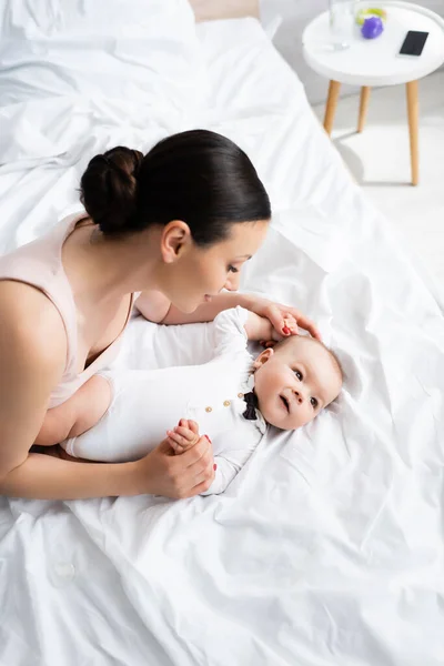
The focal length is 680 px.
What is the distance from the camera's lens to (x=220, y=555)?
1024mm

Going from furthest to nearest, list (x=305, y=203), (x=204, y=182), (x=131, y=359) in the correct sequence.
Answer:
(x=305, y=203) → (x=131, y=359) → (x=204, y=182)

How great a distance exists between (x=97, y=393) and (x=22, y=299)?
29cm

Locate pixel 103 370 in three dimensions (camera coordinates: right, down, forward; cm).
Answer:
(-21, 7, 124)

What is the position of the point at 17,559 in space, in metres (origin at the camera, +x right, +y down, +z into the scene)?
(-0.30, 0.34, 1.02)

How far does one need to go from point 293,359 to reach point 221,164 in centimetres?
47

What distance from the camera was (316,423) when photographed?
1.20 meters

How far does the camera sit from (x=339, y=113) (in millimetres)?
2826

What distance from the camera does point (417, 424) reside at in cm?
116

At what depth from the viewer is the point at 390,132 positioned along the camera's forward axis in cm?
272

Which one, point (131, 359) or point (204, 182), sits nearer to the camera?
point (204, 182)

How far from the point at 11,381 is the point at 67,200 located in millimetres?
809

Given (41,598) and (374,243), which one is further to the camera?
(374,243)

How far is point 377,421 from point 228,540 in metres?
0.34

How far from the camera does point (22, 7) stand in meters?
1.80

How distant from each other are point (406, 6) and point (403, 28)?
178 millimetres

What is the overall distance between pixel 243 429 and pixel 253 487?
13 centimetres

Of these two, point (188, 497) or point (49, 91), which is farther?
point (49, 91)

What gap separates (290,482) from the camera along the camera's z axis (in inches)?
42.9

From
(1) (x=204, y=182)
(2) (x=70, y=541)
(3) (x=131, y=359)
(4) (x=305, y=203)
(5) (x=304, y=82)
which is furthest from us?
(5) (x=304, y=82)

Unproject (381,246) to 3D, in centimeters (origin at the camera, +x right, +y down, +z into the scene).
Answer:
(35, -19, 152)

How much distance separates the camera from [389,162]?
260 cm

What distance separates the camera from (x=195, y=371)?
1251 millimetres
